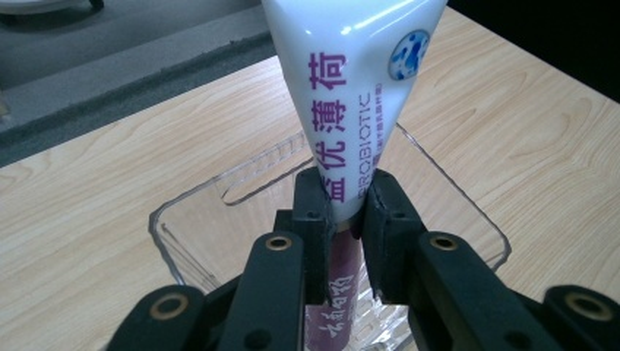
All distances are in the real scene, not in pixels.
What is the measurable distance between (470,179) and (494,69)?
16.6cm

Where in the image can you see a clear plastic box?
(468, 204)

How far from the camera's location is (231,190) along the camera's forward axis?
0.132 metres

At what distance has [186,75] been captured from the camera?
123.3cm

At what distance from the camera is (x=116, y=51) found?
1.288m

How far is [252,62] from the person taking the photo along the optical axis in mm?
1297

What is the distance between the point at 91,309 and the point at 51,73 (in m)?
1.394

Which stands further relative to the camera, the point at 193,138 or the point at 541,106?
the point at 541,106

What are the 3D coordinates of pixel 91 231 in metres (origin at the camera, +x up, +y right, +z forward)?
(-0.041, -0.159, 0.229)

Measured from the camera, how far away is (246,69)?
336 mm

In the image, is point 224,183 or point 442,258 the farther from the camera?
point 224,183

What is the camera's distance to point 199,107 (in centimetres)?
30.1

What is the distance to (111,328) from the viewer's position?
19.5cm

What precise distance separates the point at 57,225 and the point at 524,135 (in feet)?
1.315

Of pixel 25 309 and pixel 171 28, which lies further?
pixel 171 28

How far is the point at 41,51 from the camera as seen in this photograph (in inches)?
49.95

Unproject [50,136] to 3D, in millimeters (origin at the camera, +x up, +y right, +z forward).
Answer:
(129, -860, 1042)

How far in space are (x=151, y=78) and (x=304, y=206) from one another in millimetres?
1342
